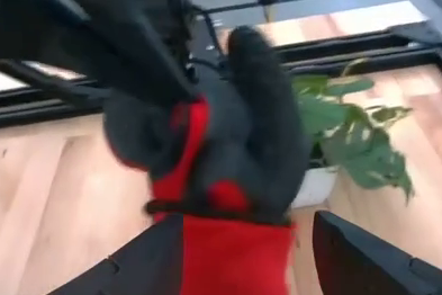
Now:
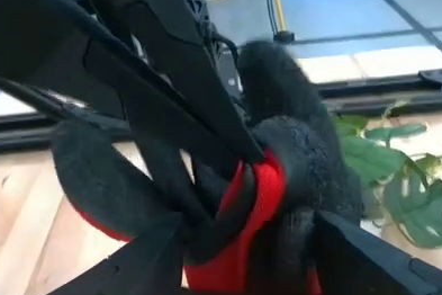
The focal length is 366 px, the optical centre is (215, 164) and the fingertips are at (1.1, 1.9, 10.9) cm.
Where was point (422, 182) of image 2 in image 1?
[366, 132]
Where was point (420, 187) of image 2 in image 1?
[362, 136]
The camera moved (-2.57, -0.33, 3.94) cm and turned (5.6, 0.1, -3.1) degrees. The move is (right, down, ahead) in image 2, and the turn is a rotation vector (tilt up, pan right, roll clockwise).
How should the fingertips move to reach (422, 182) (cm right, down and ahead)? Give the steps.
Same point in image 1: (366, 132)
Lens distortion: small
With the camera's turn undone = (366, 132) rotated by (-5.6, -0.1, 3.1) degrees = (365, 176)
Parallax in x = 365 − 422 = -57 px
Pixels from centre = 365 − 215 = 150 px
Depth = (focal length × move right − pixels from centre × move ahead) ÷ parallax = (366 × (-2.57) − 150 × 3.94) ÷ (-57) = (-940.62 − 591) ÷ (-57) = -1531.62 ÷ (-57) = 26.9 cm
Right of the camera ≈ 15.4 cm
Down from the camera ≈ 1.4 cm
Offset = (right, down, depth) − fingertips = (15.4, 1.4, 26.9) − (1.1, 1.9, 10.9) = (14.3, -0.5, 16.0) cm
Between the fingers? no
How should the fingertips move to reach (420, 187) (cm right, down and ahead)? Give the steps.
Same point in image 1: (362, 136)
Lens distortion: small
With the camera's turn undone = (362, 136) rotated by (-5.6, -0.1, 3.1) degrees = (361, 180)
Parallax in x = 361 − 420 = -59 px
Pixels from centre = 361 − 215 = 146 px
Depth = (focal length × move right − pixels from centre × move ahead) ÷ parallax = (366 × (-2.57) − 146 × 3.94) ÷ (-59) = (-940.62 − 575.24) ÷ (-59) = -1515.86 ÷ (-59) = 25.7 cm
Right of the camera = (x − centre x) × depth ÷ focal length = (420 − 215) × 25.7 ÷ 366 = 14.4 cm
Down from the camera = (y − centre y) × depth ÷ focal length = (187 − 164) × 25.7 ÷ 366 = 1.6 cm
Offset = (right, down, depth) − fingertips = (14.4, 1.6, 25.7) − (1.1, 1.9, 10.9) = (13.3, -0.3, 14.8) cm
Between the fingers? no
